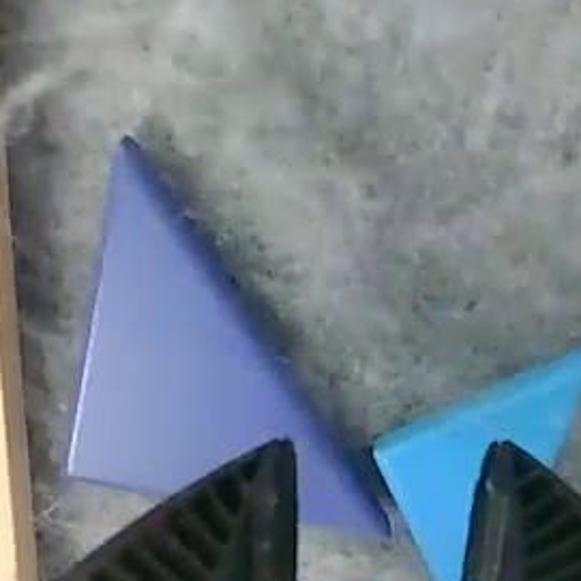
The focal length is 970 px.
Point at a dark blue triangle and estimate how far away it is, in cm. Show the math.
Position in the image: (183, 386)
Opposite edges: (67, 461), (259, 335)
Apparent size = sqrt((259 - 67)**2 + (461 - 335)**2) = 230 px
True size ~ 3.4 cm
Depth = focal length * true size / apparent size = 970 * 3.4 / 230 = 14.3 cm
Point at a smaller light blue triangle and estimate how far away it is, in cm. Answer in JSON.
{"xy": [431, 455], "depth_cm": 14.0}
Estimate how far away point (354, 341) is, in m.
0.142
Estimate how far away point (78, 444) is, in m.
0.139
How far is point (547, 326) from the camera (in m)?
0.142
